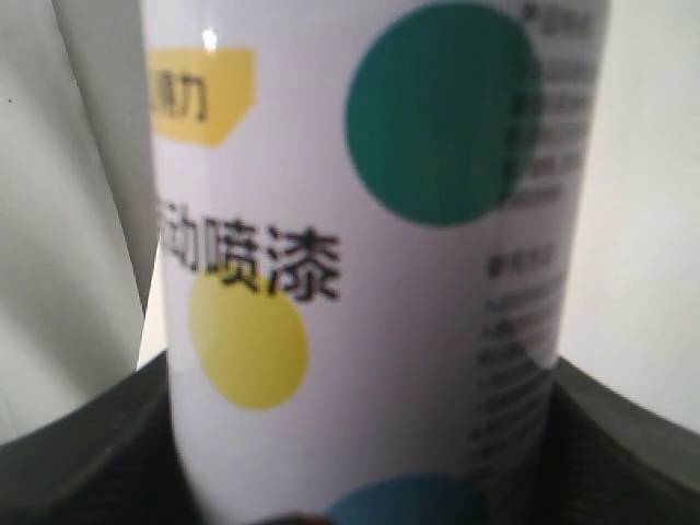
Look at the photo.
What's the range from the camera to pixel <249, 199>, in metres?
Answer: 0.06
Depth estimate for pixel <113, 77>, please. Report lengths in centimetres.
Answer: 68
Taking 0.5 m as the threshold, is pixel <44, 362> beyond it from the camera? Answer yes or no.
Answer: yes
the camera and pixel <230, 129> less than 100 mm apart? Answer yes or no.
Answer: yes
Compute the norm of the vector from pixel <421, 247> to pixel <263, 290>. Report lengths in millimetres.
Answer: 20
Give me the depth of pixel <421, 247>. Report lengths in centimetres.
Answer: 6
